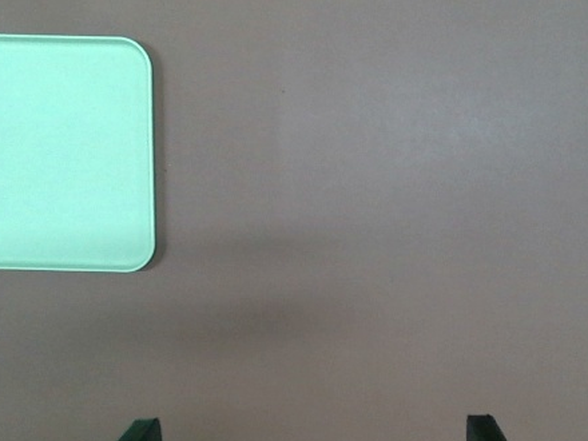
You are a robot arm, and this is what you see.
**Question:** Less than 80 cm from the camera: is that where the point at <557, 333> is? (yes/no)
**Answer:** Yes

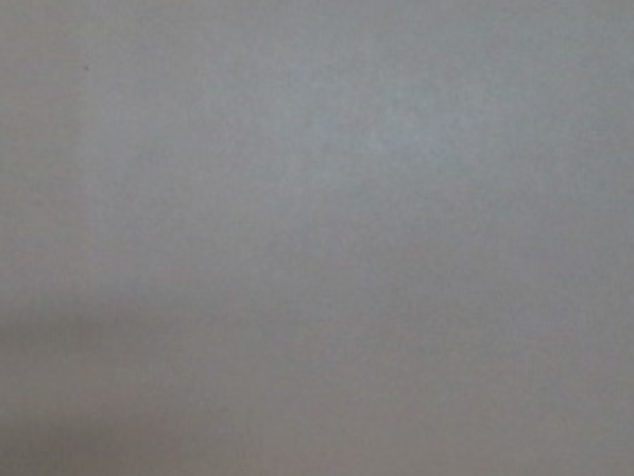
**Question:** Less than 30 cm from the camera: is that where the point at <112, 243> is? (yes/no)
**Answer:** No

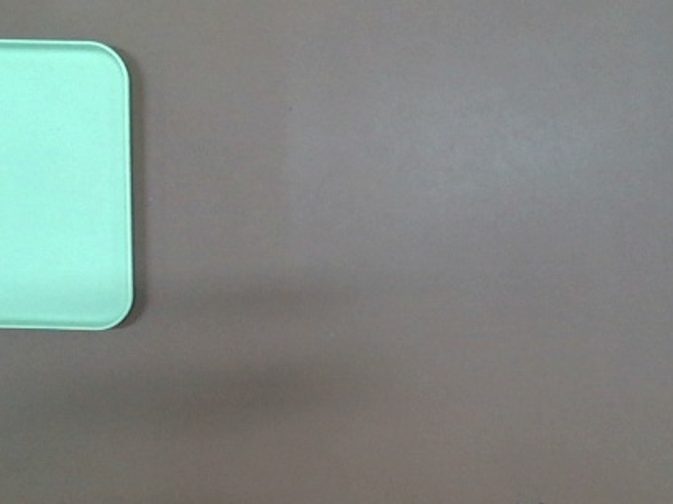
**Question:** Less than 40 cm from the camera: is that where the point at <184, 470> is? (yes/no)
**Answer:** No

